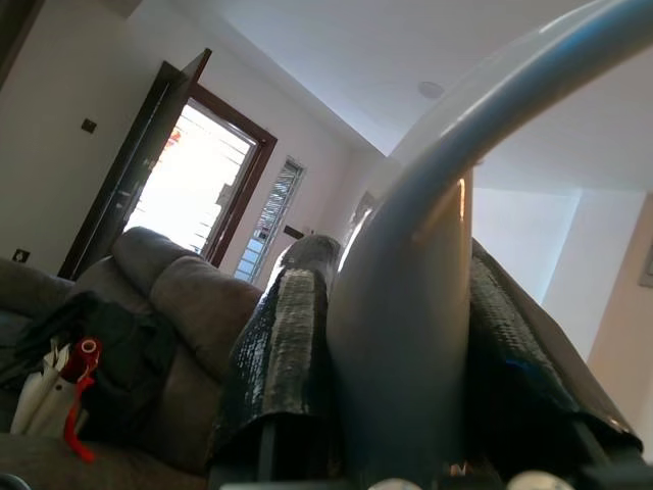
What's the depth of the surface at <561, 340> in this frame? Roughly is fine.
0.07 metres
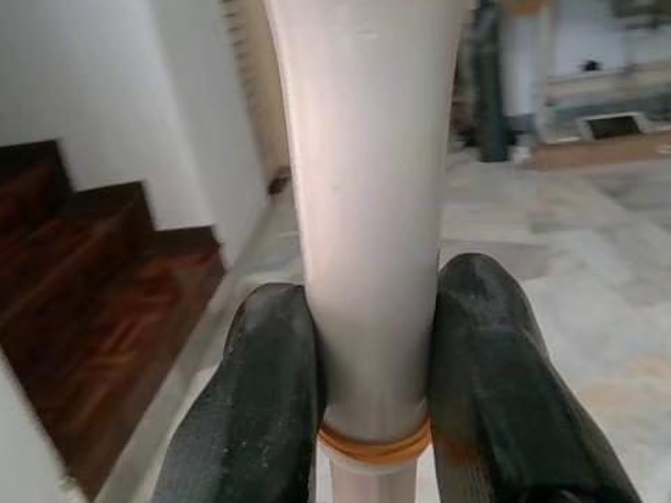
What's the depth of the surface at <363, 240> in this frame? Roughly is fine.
0.08 metres
